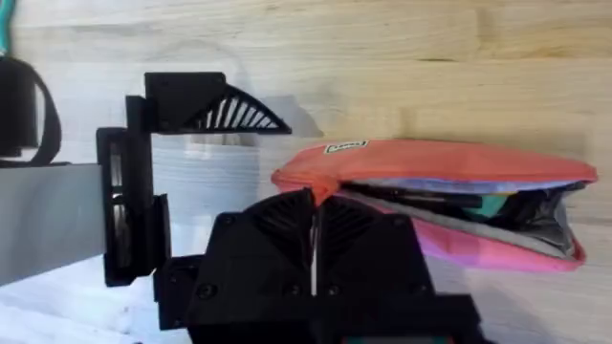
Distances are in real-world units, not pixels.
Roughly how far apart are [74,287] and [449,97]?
480mm

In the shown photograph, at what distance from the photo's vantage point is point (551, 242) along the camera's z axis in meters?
0.233

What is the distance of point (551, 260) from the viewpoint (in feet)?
0.736

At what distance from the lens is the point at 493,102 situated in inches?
12.13

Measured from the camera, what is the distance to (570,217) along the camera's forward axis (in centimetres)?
29.1

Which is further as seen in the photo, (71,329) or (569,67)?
(71,329)

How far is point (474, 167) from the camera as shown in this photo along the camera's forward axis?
234 millimetres

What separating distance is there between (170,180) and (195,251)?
0.280ft

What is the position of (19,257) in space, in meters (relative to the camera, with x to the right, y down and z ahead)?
(-0.141, 0.044, 0.170)

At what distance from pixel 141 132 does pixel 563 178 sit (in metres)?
0.271

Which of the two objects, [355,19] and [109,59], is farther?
[109,59]

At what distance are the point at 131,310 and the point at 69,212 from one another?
0.265 meters

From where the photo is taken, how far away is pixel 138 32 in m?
0.414

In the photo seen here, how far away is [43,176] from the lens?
182 mm

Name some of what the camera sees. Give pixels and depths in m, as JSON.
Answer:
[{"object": "bag", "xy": [449, 167], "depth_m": 0.237}]

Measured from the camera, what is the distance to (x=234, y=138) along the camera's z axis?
14.80 inches

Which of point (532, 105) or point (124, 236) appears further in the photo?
point (532, 105)

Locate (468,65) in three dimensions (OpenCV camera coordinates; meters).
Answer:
(0.142, -0.091, 0.314)
